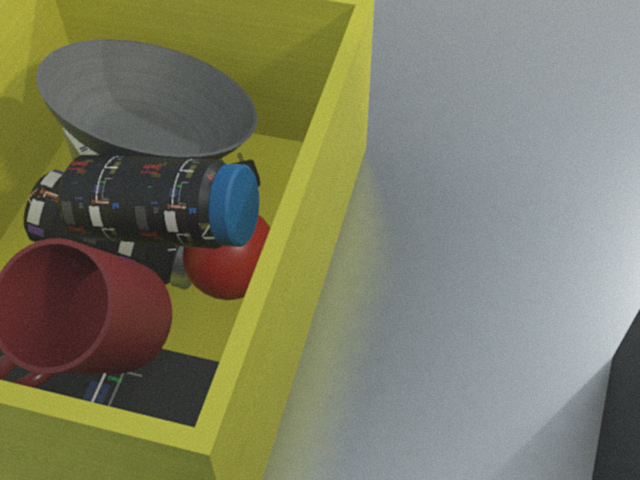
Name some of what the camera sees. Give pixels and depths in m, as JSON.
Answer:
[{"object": "mug", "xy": [74, 309], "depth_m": 0.529}, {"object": "bowl", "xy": [145, 100], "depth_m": 0.700}]

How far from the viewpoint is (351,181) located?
28.70 inches

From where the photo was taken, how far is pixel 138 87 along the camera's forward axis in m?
0.70

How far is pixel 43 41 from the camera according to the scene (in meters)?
0.71

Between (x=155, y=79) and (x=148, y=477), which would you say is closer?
(x=148, y=477)

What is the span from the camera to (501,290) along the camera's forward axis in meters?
0.68

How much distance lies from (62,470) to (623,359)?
0.40m

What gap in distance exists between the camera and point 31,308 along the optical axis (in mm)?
486

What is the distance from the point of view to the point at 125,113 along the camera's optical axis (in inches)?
26.80

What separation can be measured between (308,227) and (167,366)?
13.4 cm

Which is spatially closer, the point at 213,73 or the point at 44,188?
the point at 44,188

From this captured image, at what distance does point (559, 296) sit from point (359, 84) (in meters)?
0.24

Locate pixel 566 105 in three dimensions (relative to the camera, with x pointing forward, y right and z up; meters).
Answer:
(0.817, 0.251, 0.137)

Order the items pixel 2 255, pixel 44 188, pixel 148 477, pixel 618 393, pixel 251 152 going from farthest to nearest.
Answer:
pixel 251 152, pixel 2 255, pixel 44 188, pixel 618 393, pixel 148 477

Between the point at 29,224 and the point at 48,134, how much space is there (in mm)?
148

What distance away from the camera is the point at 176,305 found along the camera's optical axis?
66.6 cm

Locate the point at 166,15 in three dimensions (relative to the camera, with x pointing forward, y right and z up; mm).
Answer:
(702, -134, 196)

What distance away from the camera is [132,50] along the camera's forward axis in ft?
2.29
